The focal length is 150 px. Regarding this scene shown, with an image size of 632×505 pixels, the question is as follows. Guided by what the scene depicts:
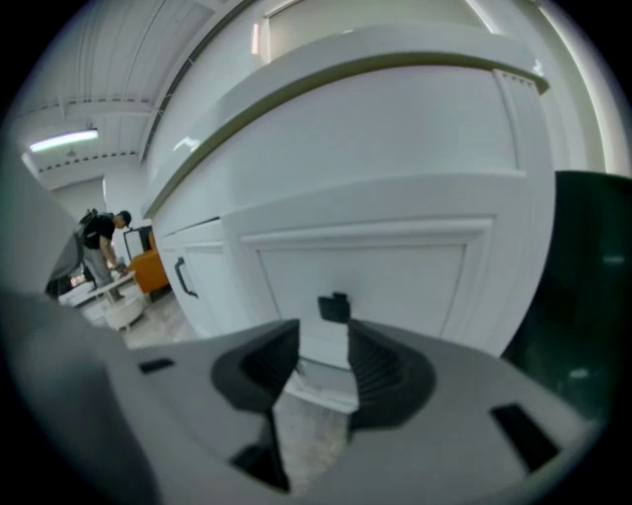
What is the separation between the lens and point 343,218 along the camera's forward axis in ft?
0.355

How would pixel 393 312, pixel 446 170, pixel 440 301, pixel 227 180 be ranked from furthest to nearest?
pixel 227 180, pixel 393 312, pixel 440 301, pixel 446 170

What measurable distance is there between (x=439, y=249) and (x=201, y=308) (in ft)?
1.745

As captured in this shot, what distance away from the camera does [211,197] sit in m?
0.173

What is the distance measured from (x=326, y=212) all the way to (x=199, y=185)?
0.680ft

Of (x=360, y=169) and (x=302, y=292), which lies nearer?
(x=360, y=169)

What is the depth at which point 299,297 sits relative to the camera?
15.8 cm

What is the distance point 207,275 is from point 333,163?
12.10 inches

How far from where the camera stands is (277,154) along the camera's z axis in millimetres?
115

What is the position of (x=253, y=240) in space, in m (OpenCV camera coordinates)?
(-0.071, -0.009, 0.152)

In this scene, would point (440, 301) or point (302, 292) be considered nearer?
point (440, 301)

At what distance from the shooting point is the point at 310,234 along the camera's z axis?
123mm

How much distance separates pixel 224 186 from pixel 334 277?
16.6 cm

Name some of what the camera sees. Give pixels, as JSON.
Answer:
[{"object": "small black knob", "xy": [335, 308]}]

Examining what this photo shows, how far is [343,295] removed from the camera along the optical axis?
134mm

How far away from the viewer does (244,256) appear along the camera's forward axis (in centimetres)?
17.0

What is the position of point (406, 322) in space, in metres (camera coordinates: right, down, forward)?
(0.086, 0.072, 0.125)

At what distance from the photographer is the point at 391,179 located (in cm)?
8.7
